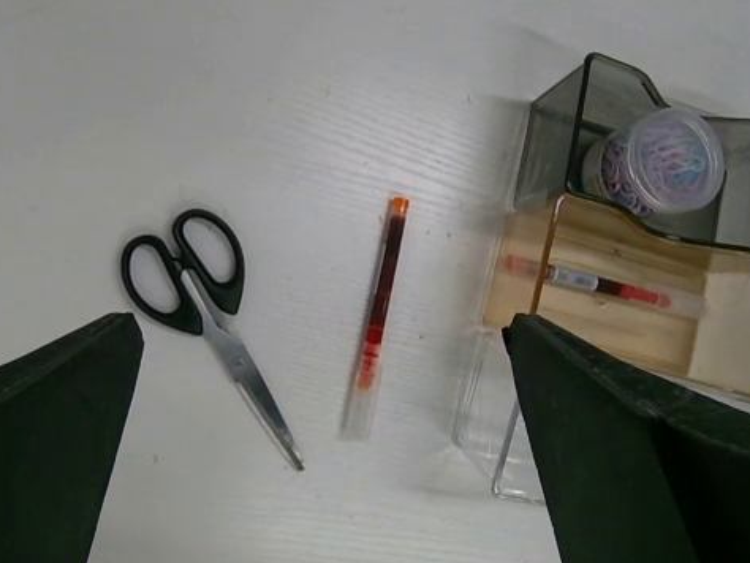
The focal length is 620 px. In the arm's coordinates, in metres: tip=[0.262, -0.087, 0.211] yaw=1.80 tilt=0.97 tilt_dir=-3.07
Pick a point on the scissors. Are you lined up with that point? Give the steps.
Scissors: pixel (208, 298)
Going straight down, the gripper lands at: (259, 312)
Gap right in the picture ≈ -0.029 m
Gap up in the picture ≈ 0.008 m
Picture right, in the arm's axes = (cos(yaw), sin(yaw)) = (cos(1.80), sin(1.80)) = (-0.227, 0.974)
Picture up, in the arm's axes = (-sin(yaw), cos(yaw)) = (-0.974, -0.227)
Move = gap right × picture right + gap up × picture up = -0.029 × (-0.227, 0.974) + 0.008 × (-0.974, -0.227) = (-0.001, -0.030) m
New position = tip + move = (0.262, -0.087) + (-0.001, -0.030) = (0.261, -0.117) m
Distance to move = √((-0.001)² + (-0.030)²) = 0.030 m
Lined up (within 0.02 m)? 0.030 ≥ 0.02, so no
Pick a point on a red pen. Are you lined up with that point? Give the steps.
Red pen: pixel (366, 377)
Going straight down, the gripper lands at: (259, 312)
Gap right in the picture ≈ 0.060 m
Gap up in the picture ≈ -0.038 m
Picture right, in the arm's axes = (cos(yaw), sin(yaw)) = (cos(1.80), sin(1.80)) = (-0.227, 0.974)
Picture up, in the arm's axes = (-sin(yaw), cos(yaw)) = (-0.974, -0.227)
Move = gap right × picture right + gap up × picture up = 0.060 × (-0.227, 0.974) + (-0.038) × (-0.974, -0.227) = (0.023, 0.067) m
New position = tip + move = (0.262, -0.087) + (0.023, 0.067) = (0.285, -0.020) m
Distance to move = √(0.023² + 0.067²) = 0.071 m
Lined up (within 0.02 m)? 0.071 ≥ 0.02, so no
